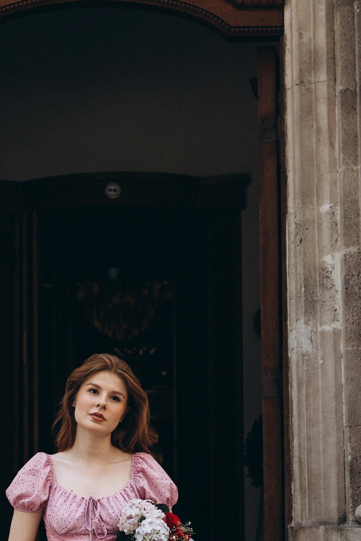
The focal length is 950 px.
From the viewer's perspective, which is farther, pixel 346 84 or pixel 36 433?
pixel 36 433

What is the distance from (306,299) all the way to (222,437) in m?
4.08

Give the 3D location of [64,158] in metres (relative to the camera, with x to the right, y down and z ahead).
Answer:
(-1.13, -1.07, 9.29)

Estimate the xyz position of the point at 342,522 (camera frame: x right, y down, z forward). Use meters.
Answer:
(0.80, 1.24, 4.62)

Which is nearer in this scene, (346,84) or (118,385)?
(118,385)

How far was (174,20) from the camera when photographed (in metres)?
9.57

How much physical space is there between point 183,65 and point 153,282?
2106 millimetres

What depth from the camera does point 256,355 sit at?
894 cm

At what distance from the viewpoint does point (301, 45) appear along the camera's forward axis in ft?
17.0

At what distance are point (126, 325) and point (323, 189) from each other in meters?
4.76

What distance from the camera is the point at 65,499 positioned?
2.91 m

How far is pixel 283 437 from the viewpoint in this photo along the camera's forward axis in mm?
4934

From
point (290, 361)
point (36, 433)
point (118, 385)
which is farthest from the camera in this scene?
point (36, 433)

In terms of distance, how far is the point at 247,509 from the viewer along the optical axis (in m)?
8.74

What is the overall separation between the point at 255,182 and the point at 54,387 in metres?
2.74

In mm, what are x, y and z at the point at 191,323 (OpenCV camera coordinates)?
(101, 519, 9246)

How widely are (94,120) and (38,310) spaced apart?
76.2 inches

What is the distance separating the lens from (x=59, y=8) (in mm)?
5278

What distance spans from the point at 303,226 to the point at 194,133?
456 centimetres

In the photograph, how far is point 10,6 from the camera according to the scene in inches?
207

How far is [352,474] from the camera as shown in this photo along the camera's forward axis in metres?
4.63

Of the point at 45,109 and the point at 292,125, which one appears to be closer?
the point at 292,125

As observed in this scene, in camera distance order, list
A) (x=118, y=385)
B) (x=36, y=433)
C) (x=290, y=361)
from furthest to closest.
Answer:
(x=36, y=433), (x=290, y=361), (x=118, y=385)
